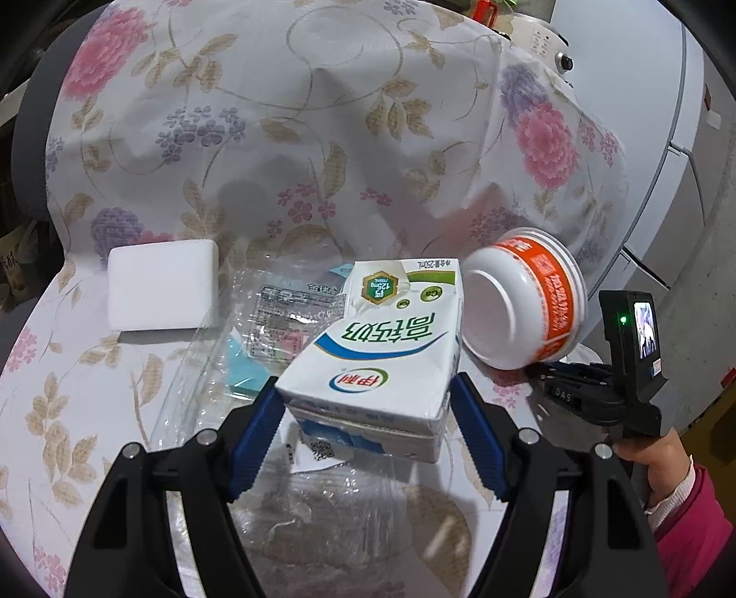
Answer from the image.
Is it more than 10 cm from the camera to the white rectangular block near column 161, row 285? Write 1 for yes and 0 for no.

1

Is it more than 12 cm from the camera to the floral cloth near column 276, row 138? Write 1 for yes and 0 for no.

1

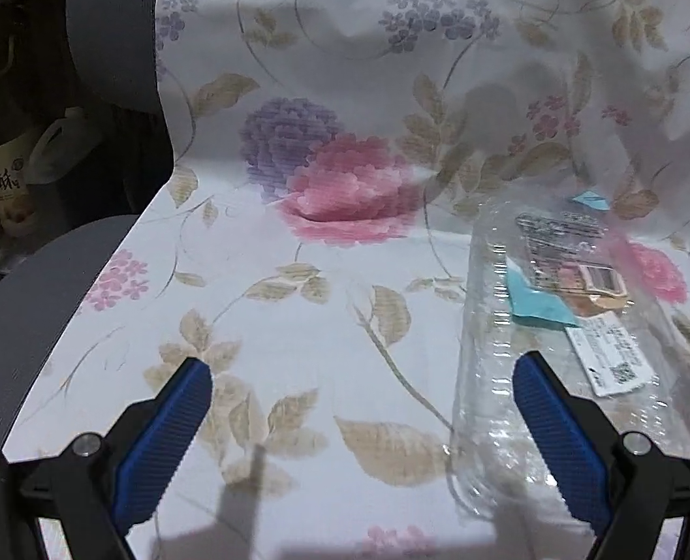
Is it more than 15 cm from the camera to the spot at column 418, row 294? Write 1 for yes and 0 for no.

1

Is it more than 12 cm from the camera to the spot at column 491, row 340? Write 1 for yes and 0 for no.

1

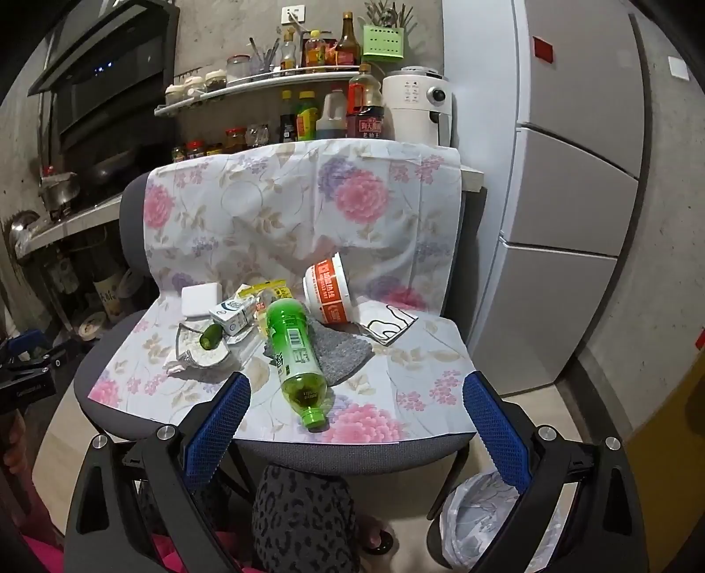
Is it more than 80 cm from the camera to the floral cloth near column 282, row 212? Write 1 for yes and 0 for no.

0

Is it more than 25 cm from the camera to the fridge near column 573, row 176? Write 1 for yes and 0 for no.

1

